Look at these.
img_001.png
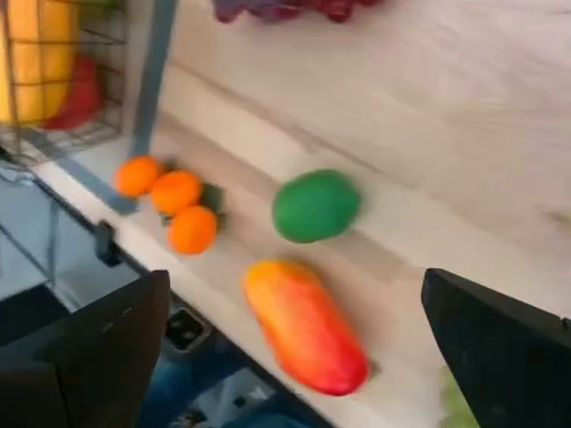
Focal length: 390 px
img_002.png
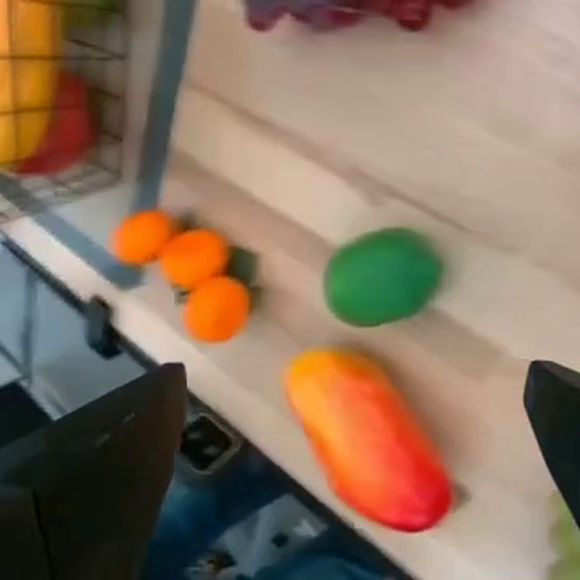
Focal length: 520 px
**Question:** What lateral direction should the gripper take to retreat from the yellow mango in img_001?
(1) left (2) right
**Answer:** 2

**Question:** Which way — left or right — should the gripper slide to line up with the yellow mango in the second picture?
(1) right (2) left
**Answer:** 2

